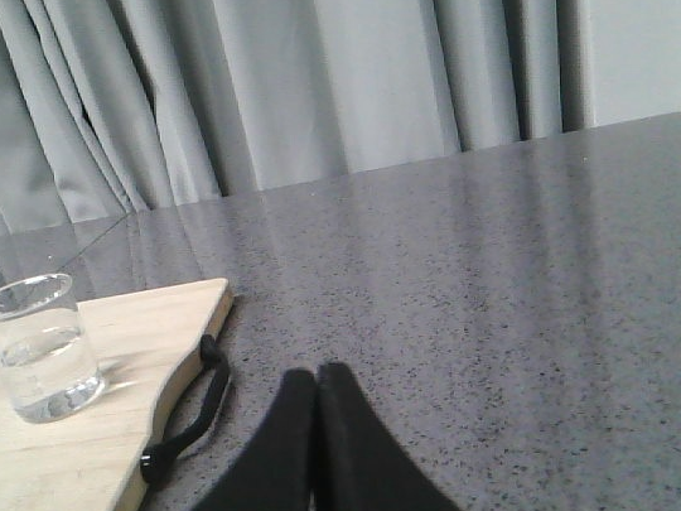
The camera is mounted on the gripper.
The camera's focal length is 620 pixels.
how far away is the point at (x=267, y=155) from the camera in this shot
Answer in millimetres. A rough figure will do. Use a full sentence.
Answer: The z-distance from the camera to the point at (x=267, y=155) is 732 mm.
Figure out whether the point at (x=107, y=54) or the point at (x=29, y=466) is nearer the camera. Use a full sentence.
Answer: Comparing the point at (x=29, y=466) and the point at (x=107, y=54), the smaller distance from the camera belongs to the point at (x=29, y=466).
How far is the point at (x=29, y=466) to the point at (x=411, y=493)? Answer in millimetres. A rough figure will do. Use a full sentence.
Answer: The Euclidean distance from the point at (x=29, y=466) to the point at (x=411, y=493) measures 248 mm.
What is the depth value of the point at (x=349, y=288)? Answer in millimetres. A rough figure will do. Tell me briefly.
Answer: The point at (x=349, y=288) is at a depth of 422 mm.
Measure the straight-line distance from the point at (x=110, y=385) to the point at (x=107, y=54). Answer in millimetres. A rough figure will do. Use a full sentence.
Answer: The point at (x=110, y=385) and the point at (x=107, y=54) are 506 mm apart.
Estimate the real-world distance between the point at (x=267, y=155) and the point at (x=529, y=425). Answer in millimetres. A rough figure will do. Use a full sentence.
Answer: The point at (x=267, y=155) and the point at (x=529, y=425) are 535 mm apart.
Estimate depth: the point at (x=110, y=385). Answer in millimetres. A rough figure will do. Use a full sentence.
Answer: The point at (x=110, y=385) lies at roughly 323 mm from the camera.
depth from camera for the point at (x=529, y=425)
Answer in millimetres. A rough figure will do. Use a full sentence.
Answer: The point at (x=529, y=425) lies at roughly 259 mm from the camera.
